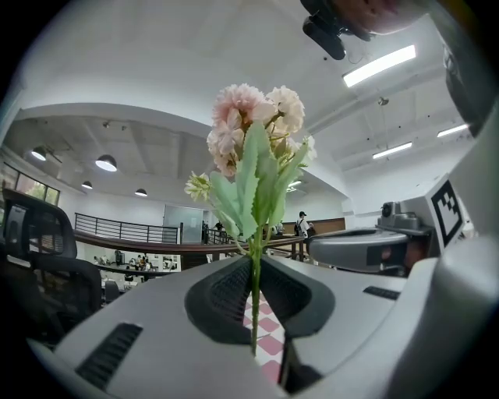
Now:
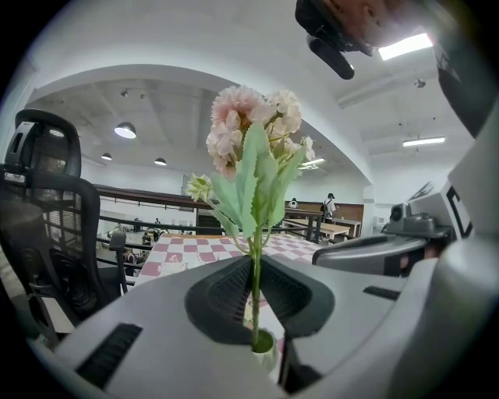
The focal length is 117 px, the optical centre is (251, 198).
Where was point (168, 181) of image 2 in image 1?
[149, 210]
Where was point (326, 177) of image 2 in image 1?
[305, 196]
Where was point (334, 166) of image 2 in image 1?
[311, 186]
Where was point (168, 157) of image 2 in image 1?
[148, 188]
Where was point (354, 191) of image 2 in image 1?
[333, 206]
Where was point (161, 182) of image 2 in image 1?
[141, 214]
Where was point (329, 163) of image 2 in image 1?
[306, 184]
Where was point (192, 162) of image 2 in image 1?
[173, 192]
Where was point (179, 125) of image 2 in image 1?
[160, 156]
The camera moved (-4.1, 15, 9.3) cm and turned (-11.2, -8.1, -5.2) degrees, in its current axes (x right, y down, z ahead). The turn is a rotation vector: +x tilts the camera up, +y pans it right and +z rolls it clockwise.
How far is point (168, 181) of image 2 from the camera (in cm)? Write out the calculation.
In image 1: (149, 210)
Lens distortion: too large to triangulate
Depth by eye ~ 503.1 cm
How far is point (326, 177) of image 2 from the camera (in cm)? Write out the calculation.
In image 1: (305, 196)
Lens distortion: too large to triangulate
Depth by eye ~ 470.6 cm
